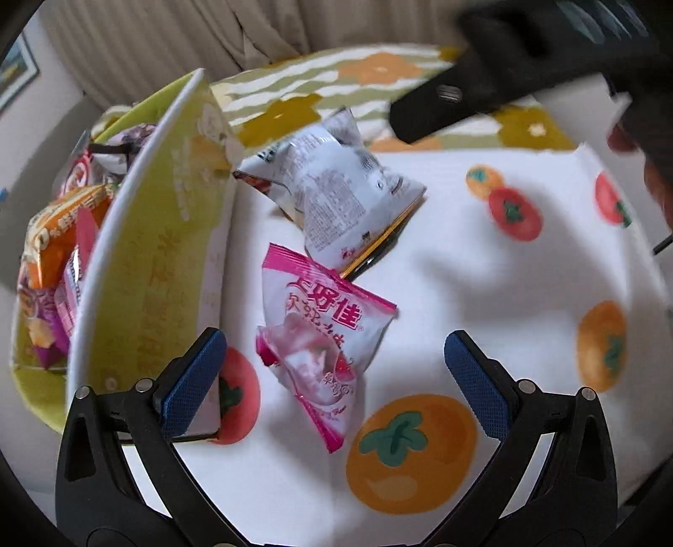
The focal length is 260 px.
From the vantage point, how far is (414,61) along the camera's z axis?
69.5cm

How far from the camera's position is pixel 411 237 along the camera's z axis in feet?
0.650

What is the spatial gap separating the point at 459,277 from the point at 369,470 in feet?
0.485

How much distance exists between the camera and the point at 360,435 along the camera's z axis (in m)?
0.138

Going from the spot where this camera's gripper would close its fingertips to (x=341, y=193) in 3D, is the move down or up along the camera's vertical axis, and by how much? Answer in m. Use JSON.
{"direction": "up", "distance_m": 0.080}

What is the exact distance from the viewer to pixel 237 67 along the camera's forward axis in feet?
2.695

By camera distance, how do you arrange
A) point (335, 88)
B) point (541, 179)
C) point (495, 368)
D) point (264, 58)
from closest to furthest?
point (495, 368) < point (541, 179) < point (335, 88) < point (264, 58)

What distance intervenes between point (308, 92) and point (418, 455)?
862mm

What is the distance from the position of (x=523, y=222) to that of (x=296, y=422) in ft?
0.799

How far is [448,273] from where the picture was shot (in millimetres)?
178

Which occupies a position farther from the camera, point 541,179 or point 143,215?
point 541,179

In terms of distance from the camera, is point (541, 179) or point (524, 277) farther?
point (541, 179)

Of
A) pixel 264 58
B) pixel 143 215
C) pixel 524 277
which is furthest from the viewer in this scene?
pixel 264 58

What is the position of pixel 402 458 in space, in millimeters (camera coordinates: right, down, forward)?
(42, 122, 126)

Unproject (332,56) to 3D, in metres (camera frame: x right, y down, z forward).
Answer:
(-0.013, -0.809, 0.778)

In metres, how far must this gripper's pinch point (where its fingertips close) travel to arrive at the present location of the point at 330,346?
0.012

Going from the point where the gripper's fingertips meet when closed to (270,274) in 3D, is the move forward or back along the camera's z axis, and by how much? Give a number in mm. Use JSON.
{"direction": "forward", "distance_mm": 35}

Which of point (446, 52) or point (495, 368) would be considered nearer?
point (495, 368)

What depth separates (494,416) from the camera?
62 mm

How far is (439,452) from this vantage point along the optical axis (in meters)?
0.122

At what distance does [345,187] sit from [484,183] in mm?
148

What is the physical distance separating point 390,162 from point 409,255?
111 millimetres

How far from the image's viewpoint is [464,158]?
23.3 cm

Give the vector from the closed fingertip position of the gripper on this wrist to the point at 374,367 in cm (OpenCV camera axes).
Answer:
(2.5, 3.1, 2.5)

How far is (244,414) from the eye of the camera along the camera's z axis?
150 mm

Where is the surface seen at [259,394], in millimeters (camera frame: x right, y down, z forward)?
(-52, 90, 156)

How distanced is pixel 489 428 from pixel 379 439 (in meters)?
0.093
